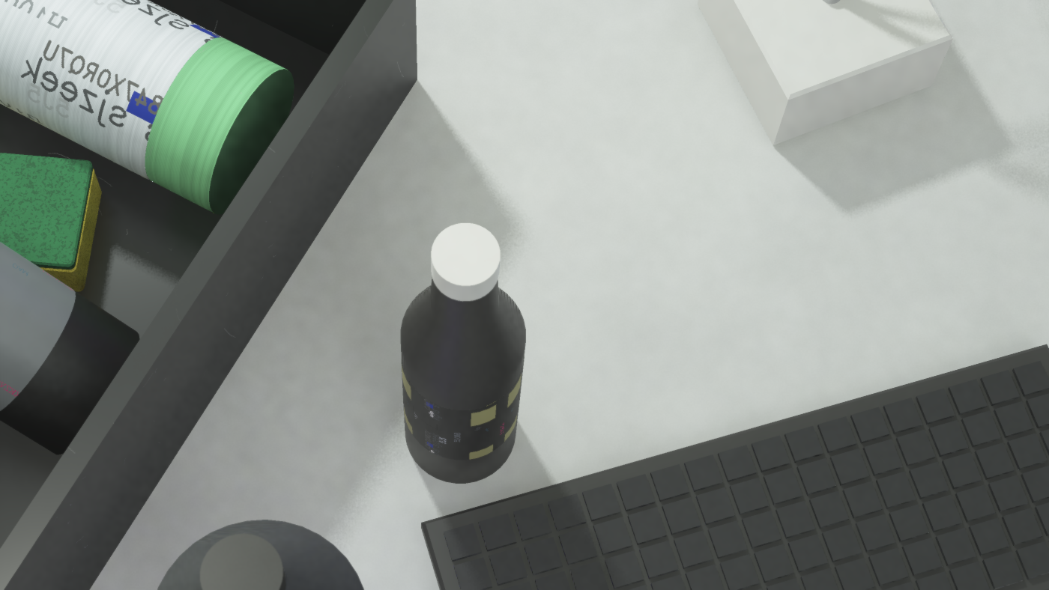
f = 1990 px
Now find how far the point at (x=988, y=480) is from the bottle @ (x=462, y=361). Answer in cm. 31.7 centimetres.
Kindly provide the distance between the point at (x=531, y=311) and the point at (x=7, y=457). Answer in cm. 29.3 centimetres.
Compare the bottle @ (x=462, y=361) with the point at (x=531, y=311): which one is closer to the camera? The bottle @ (x=462, y=361).
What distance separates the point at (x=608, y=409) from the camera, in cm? 108.4 centimetres.
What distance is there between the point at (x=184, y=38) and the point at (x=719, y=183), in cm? 31.2 centimetres.
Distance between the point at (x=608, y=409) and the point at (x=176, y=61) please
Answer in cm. 29.7 centimetres.
